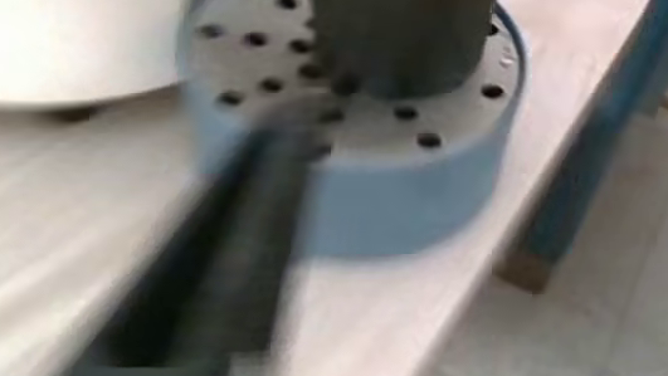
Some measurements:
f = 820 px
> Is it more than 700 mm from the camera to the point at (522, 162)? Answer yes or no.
No.
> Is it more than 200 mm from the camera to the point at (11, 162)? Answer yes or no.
Yes.
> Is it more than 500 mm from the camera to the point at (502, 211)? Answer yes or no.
No.
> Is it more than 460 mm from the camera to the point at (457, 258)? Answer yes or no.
No.
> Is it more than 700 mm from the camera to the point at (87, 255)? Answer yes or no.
No.
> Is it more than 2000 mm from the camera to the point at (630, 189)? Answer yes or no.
No.
